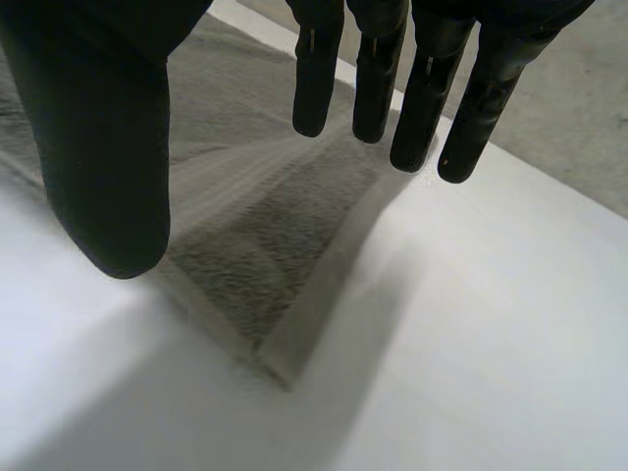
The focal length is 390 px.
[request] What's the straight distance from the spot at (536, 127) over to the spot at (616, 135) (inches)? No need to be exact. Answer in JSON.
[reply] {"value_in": 4}
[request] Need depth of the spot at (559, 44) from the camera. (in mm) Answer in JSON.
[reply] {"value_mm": 527}
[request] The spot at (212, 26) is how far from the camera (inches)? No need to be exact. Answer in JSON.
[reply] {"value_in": 22}
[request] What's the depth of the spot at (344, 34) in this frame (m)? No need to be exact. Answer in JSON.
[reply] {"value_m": 0.65}
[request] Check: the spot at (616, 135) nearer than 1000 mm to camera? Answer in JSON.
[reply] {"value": true}
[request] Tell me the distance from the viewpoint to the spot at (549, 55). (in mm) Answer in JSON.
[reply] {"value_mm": 536}
